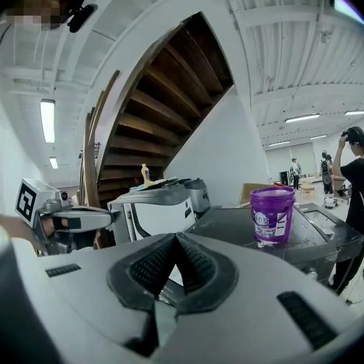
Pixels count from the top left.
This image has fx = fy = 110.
### Which one's further back, the point at (108, 124) or the machine seen at (226, 225)?
A: the point at (108, 124)
B: the machine seen at (226, 225)
A

### From where this photo was taken, how far away is the point at (198, 154)?
A: 287 centimeters
B: 178 centimeters
B

### is the point at (165, 145) closer than 300 centimeters to the camera
A: No
B: Yes
B

### Distance of the point at (86, 145) from the lens?
A: 116 centimeters
B: 222 centimeters
A

